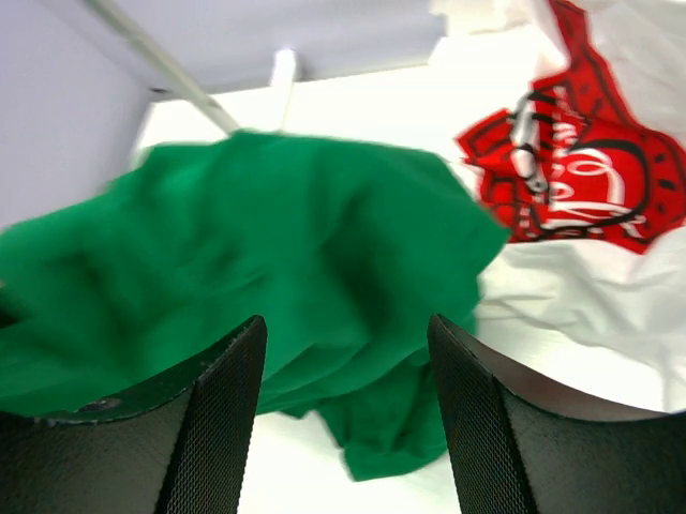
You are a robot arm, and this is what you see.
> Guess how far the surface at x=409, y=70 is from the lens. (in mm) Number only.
579
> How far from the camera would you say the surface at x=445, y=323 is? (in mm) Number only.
135
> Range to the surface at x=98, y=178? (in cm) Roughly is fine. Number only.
80
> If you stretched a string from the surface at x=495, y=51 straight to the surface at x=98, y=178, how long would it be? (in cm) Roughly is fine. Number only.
73
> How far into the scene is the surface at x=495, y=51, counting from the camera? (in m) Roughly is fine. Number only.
0.51
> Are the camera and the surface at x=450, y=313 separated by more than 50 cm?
no
